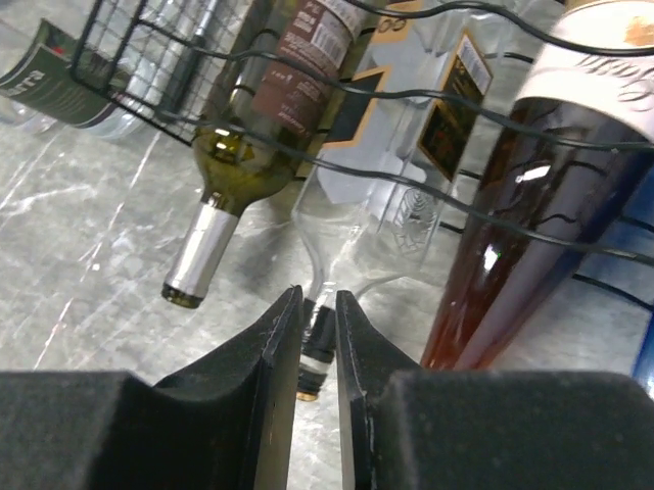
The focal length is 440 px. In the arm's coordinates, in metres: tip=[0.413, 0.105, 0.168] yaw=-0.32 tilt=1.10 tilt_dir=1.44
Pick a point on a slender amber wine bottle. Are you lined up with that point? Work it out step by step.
Slender amber wine bottle: at (598, 99)
Going straight down, the gripper lands at: (408, 315)
Gap right in the image ≈ 0.108 m
Gap up in the image ≈ 0.095 m
Image right, in the arm's axes = (cos(yaw), sin(yaw)) = (cos(-0.32), sin(-0.32)) = (0.949, -0.315)
Image up, in the arm's axes = (-sin(yaw), cos(yaw)) = (0.315, 0.949)
Move = gap right × image right + gap up × image up = 0.108 × (0.949, -0.315) + 0.095 × (0.315, 0.949) = (0.132, 0.056) m
Target = tip + move = (0.413, 0.105) + (0.132, 0.056) = (0.545, 0.161) m
Distance to move = √(0.132² + 0.056²) = 0.143 m
Lined up (within 0.02 m)? 0.143 ≥ 0.02, so no
